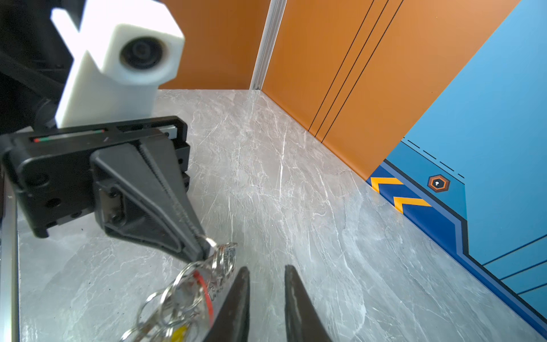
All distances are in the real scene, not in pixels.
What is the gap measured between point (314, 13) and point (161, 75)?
742 mm

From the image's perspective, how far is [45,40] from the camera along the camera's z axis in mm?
125

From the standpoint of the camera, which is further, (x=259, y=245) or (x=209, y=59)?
(x=209, y=59)

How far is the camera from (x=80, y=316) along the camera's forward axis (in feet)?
0.706

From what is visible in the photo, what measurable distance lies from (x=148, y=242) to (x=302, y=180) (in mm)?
423

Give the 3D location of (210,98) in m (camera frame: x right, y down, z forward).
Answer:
(-0.194, -0.218, 0.668)

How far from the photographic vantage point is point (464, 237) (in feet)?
1.625

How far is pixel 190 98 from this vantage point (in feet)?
2.047

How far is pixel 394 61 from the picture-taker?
1.720 ft

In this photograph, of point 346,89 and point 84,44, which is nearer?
point 84,44

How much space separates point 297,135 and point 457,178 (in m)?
0.444

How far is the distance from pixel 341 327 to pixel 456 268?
1.275ft

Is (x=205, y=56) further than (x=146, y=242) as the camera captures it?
Yes

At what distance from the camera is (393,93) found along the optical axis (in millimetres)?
541

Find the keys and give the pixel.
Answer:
(179,333)

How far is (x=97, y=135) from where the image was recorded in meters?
0.115

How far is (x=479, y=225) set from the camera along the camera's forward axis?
1.546 feet

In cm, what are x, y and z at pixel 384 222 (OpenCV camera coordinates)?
(30.8, 13.9, 50.0)

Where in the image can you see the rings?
(177, 293)
